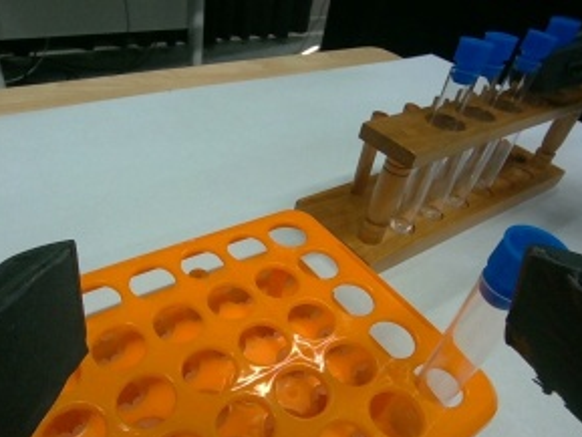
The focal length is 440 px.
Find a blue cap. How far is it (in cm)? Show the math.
Position in the image: (504, 252)
Endpoints: (483, 293), (545, 229)
Span in pixels = sqrt((545 - 483)^2 + (293 - 229)^2) = 89 px
Physical span: about 2.2 cm
Depth = focal length * physical span / span in pixels = 440 * 2.2 / 89 = 10.9 cm
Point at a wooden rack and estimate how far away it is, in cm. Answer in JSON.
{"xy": [353, 206], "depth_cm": 28.6}
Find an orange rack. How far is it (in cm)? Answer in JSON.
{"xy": [240, 383], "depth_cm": 14.4}
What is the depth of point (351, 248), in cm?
25.6
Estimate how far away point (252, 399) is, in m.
0.140
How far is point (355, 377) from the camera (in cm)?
15.8
